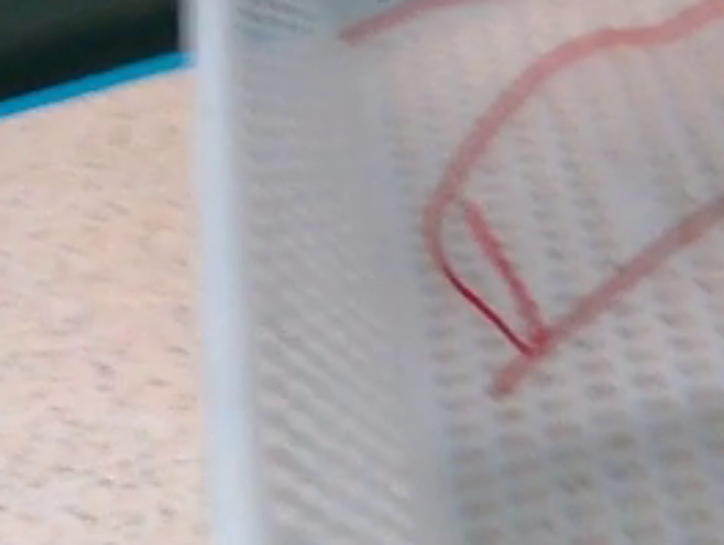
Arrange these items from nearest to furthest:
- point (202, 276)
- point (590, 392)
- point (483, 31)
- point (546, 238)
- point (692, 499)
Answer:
1. point (202, 276)
2. point (692, 499)
3. point (590, 392)
4. point (546, 238)
5. point (483, 31)

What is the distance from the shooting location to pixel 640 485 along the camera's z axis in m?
0.338

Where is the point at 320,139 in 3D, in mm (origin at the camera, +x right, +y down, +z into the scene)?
(-15, -50, 398)

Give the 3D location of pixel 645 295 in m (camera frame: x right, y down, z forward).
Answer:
(0.098, 0.008, 0.371)

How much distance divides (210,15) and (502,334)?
0.488ft

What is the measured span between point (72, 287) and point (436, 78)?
17.4 cm

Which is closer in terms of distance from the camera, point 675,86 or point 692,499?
point 692,499

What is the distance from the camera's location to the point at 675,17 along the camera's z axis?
1.419ft

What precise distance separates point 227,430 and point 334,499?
39 millimetres

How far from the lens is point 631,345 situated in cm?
36.3

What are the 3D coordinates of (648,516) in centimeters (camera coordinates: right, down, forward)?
(8.8, 7.4, 33.3)

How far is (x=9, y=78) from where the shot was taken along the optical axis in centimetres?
54.3

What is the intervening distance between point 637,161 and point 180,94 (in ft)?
0.712

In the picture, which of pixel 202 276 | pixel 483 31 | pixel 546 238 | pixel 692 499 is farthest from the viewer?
pixel 483 31

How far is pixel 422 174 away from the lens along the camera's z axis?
1.398 feet

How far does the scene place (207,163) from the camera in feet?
1.066

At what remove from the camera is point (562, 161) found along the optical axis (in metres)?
0.411

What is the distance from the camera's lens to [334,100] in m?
0.430

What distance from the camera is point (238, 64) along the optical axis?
1.155 ft

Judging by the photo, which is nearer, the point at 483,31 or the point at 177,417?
the point at 177,417

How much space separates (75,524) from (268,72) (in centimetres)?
17.1

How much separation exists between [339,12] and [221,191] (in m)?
0.179
